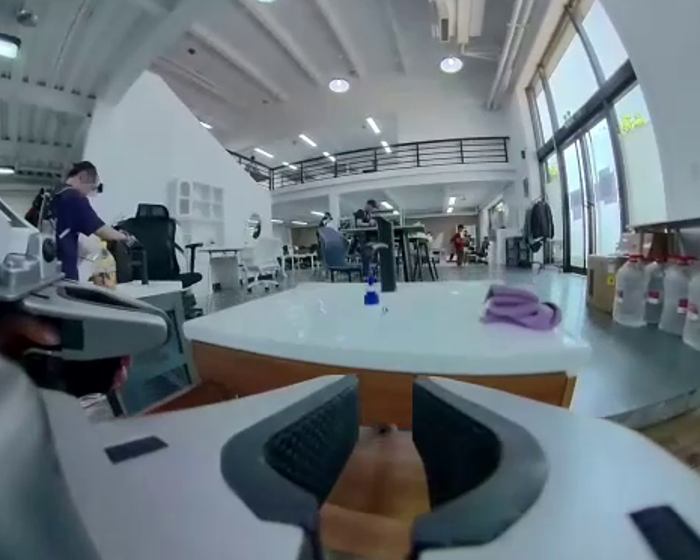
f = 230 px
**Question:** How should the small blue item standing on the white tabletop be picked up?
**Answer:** Gently, keeping it upright

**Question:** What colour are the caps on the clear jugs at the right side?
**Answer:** The caps on the jugs are red.

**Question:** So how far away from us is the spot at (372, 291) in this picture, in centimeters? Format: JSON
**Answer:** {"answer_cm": 44}

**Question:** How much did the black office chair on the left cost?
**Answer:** Can't tell from the photo

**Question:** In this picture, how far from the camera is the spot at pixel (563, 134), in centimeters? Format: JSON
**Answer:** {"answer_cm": 237}

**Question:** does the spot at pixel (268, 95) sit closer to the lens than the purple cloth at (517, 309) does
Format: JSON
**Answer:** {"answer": false}

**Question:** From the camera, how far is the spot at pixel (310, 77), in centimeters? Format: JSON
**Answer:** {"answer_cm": 558}

